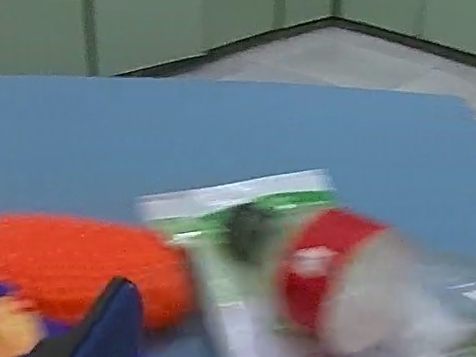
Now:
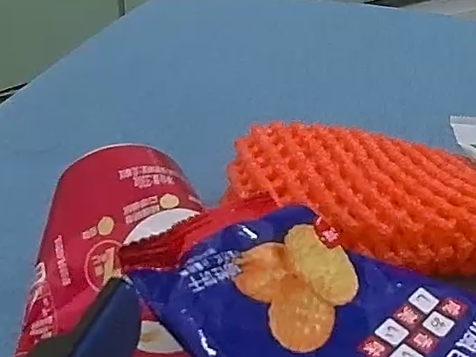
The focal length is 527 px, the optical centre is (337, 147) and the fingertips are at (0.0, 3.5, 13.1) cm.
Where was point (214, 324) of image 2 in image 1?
out of view
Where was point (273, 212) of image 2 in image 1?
out of view
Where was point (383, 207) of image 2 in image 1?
[70, 279]
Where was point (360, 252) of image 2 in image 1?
[54, 316]
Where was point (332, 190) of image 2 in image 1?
[36, 268]
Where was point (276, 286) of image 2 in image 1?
out of view
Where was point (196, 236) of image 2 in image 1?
out of view
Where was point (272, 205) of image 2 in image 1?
out of view
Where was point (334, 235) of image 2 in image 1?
[31, 303]
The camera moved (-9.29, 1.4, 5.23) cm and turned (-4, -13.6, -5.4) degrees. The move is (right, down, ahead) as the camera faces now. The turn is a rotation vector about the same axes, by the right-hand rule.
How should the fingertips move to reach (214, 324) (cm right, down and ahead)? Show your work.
Match in image 1: out of view, so can't triangulate
Depth by eye ≈ 12.5 cm
Right of the camera ≈ -3.1 cm
Down from the camera ≈ 4.4 cm
From the fingertips = (right, down, depth) - fingertips = (-3.1, 4.4, 12.5) - (0.0, 3.5, 13.1) = (-3.1, 0.9, -0.6) cm
Between the fingers? maybe
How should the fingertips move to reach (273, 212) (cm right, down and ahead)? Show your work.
Match in image 1: out of view, so can't triangulate
Depth by eye ≈ 17.4 cm
Right of the camera = (x - centre x) · depth / focal length = (273 - 337) · 17.4 / 527 = -2.1 cm
Down from the camera = (y - centre y) · depth / focal length = (212 - 147) · 17.4 / 527 = 2.1 cm
From the fingertips = (right, down, depth) - fingertips = (-2.1, 2.1, 17.4) - (0.0, 3.5, 13.1) = (-2.1, -1.4, 4.3) cm
Between the fingers? no
